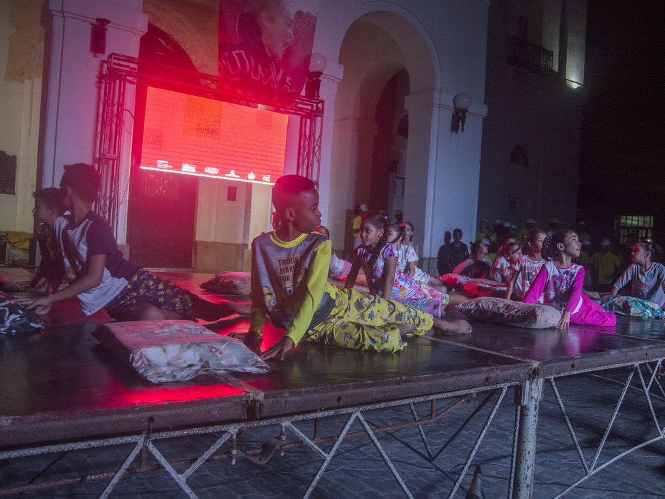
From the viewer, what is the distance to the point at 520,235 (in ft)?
47.4

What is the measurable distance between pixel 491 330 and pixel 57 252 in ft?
12.1

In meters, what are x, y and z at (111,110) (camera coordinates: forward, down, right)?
(8.45, -2.08, -3.30)

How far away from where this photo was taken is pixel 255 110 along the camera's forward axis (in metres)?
10.1

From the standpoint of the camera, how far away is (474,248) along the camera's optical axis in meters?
11.3

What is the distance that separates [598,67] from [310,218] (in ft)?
71.3

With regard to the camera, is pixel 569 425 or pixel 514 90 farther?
pixel 514 90

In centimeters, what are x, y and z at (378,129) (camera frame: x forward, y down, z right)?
(1573, -340, 129)

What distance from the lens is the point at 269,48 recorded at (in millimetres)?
9593

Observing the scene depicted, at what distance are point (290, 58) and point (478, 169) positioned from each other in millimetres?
5526

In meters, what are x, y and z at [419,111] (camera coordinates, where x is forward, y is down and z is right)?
(12.39, -3.08, 1.94)

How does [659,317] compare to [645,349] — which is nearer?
[645,349]

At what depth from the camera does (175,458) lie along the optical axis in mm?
3790

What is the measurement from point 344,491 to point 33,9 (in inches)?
513

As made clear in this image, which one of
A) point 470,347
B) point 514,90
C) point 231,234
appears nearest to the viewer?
point 470,347

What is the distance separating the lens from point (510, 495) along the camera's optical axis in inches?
116

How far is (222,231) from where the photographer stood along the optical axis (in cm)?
1201

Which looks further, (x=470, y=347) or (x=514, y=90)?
(x=514, y=90)

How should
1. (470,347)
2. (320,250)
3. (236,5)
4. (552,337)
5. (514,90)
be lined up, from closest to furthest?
(320,250), (470,347), (552,337), (236,5), (514,90)

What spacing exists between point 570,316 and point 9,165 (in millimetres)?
12277

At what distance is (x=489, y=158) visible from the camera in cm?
1609

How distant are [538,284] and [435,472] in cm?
268

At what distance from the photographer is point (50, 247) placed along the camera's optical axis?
15.3 ft
